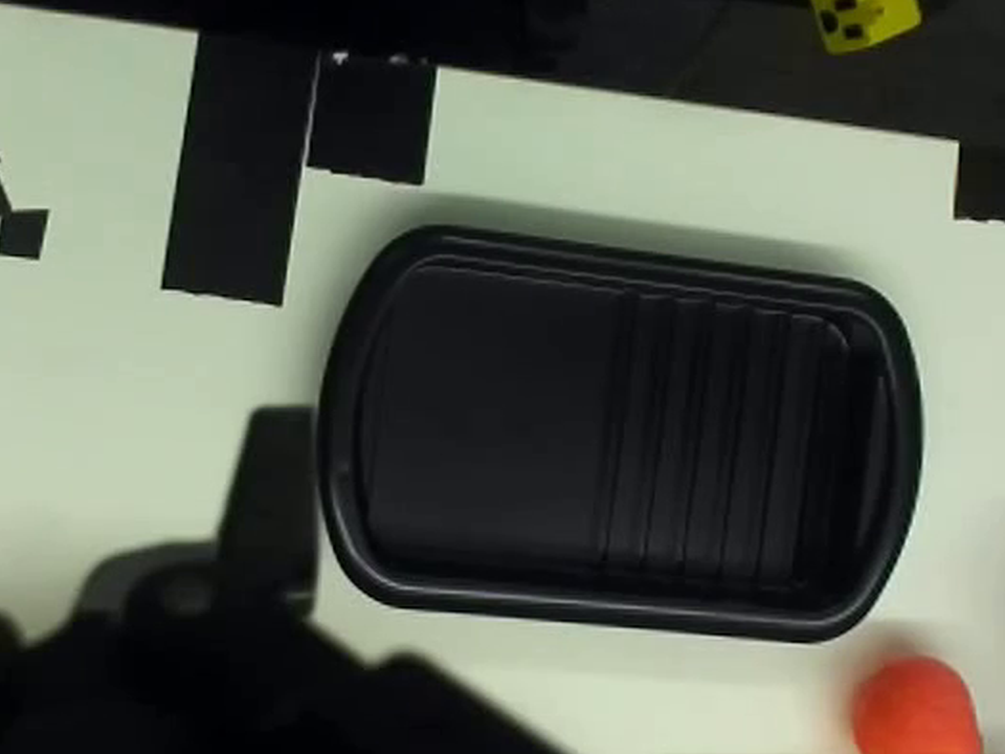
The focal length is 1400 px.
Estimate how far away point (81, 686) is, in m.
0.11
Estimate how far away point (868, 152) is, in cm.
62.0
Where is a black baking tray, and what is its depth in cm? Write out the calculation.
Pixel: (617, 420)
Opposite edges: (320, 407), (918, 460)
Size in pixels = sqrt((918 - 320)^2 + (460 - 407)^2) = 600 px
True size: about 25.6 cm
Depth = focal length * true size / size in pixels = 1400 * 25.6 / 600 = 59.7 cm
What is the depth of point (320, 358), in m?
0.59
